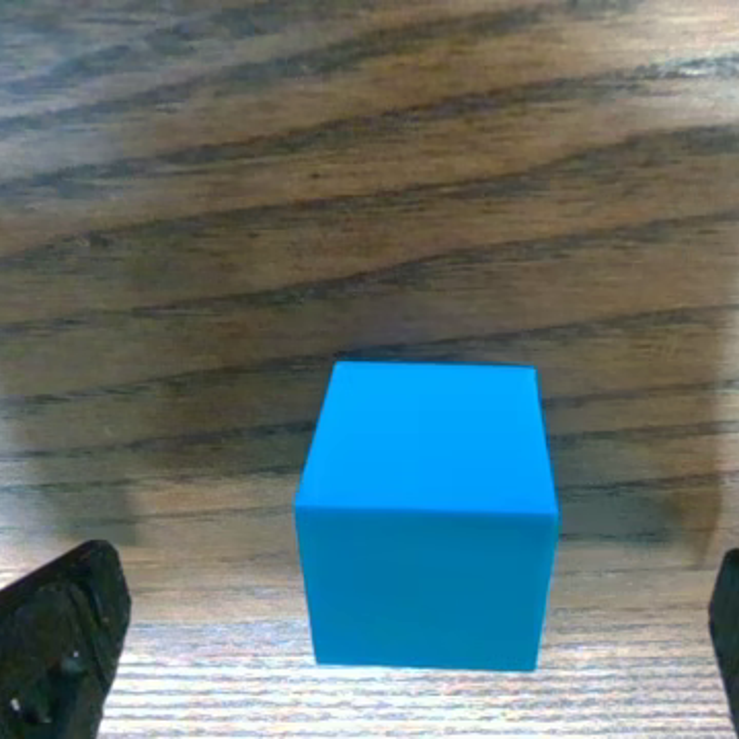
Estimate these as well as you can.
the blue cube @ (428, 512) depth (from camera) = 6.3 centimeters
